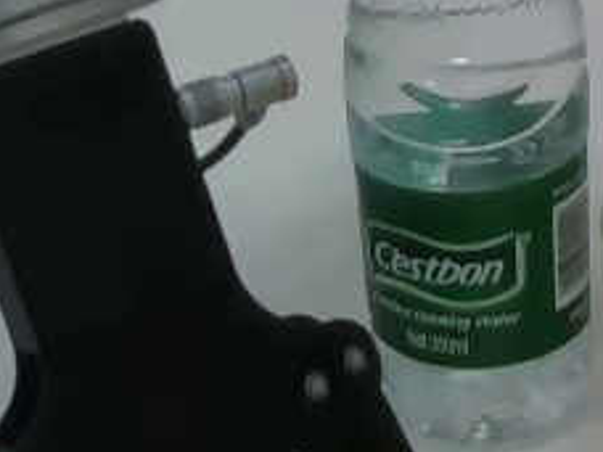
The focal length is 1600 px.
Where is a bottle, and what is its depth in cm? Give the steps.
Pixel: (466, 43)
Edges: (347, 92), (588, 92)
Size in the image = 588 - 347 = 241 px
Actual size ~ 5.8 cm
Distance = focal length * actual size / size in the image = 1600 * 5.8 / 241 = 38.5 cm
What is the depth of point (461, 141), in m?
0.384
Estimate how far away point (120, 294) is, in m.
0.293
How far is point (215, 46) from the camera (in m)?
0.694
